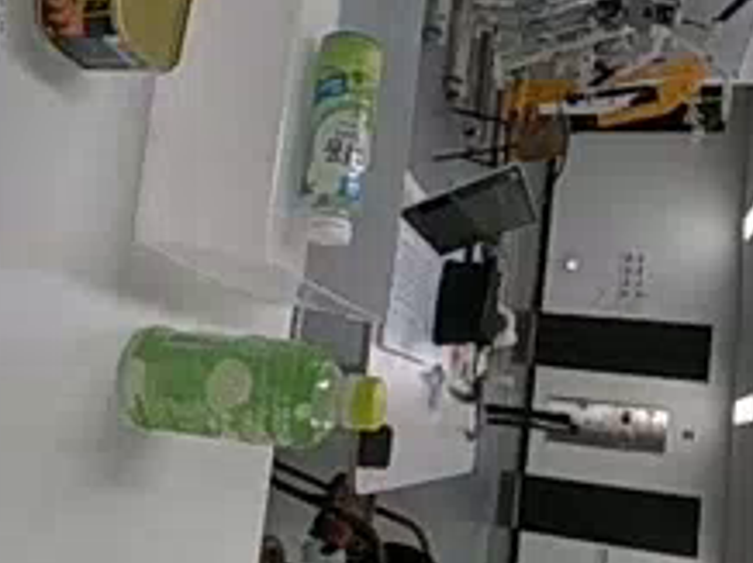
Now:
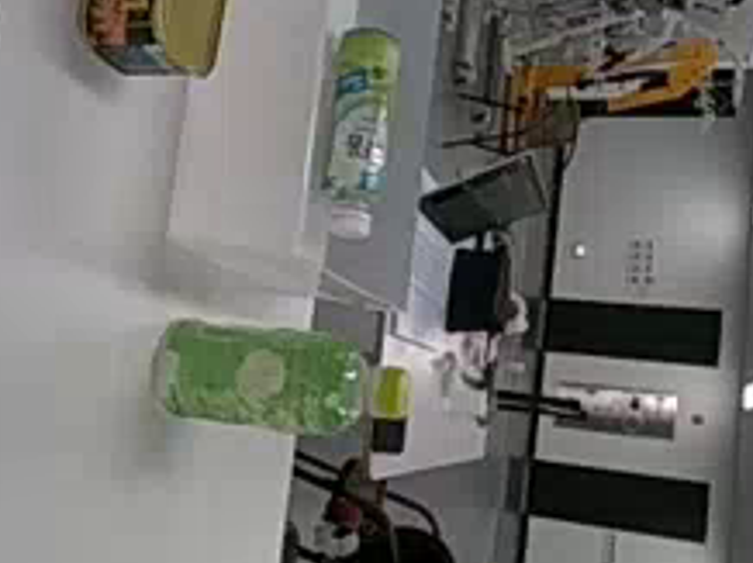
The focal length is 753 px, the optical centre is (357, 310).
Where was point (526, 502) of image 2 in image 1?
[517, 517]
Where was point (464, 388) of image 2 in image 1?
[453, 402]
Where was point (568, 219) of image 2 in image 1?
[559, 232]
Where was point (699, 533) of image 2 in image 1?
[691, 548]
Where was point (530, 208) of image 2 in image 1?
[519, 221]
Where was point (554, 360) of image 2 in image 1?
[544, 374]
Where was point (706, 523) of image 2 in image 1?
[697, 538]
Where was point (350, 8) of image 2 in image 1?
[331, 11]
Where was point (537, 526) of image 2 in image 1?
[528, 541]
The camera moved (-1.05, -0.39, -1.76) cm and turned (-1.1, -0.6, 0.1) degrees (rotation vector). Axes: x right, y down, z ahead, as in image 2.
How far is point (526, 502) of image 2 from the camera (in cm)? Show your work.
Same point in image 1: (517, 517)
Lens distortion: small
Corrected for the turn = (517, 517) rotated by (1.1, 0.6, -0.1) degrees = (525, 502)
Shift in x = 525 - 526 = -1 px, too small to triangulate
Depth ≈ 801.9 cm
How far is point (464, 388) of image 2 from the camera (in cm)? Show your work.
Same point in image 1: (453, 402)
Lens distortion: small
Corrected for the turn = (453, 402) rotated by (1.1, 0.6, -0.1) degrees = (461, 387)
Shift in x = 461 - 464 = -3 px, too small to triangulate
Depth ≈ 195.5 cm
